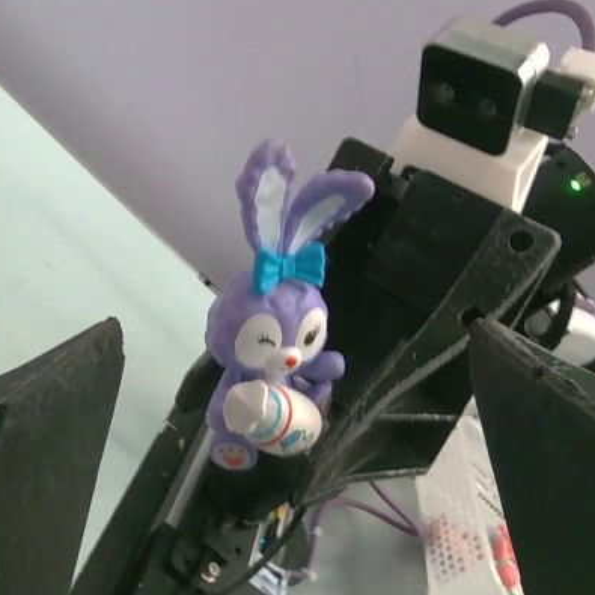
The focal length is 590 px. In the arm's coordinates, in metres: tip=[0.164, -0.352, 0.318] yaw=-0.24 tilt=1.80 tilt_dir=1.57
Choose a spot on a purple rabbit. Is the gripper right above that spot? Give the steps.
Purple rabbit: pixel (267, 327)
Where the gripper would land: (237, 378)
Gap right in the picture ≈ -0.003 m
Gap up in the picture ≈ 0.008 m
Picture right, in the arm's axes = (cos(yaw), sin(yaw)) = (cos(-0.24), sin(-0.24)) = (0.971, -0.238)
Picture up, in the arm's axes = (-sin(yaw), cos(yaw)) = (0.238, 0.971)
Move = gap right × picture right + gap up × picture up = -0.003 × (0.971, -0.238) + 0.008 × (0.238, 0.971) = (-0.001, 0.008) m
Goal = tip + move = (0.164, -0.352) + (-0.001, 0.008) = (0.163, -0.344) m
Length of the move = √((-0.001)² + 0.008²) = 0.008 m
Lined up (within 0.02 m)? 0.008 < 0.02, so yes
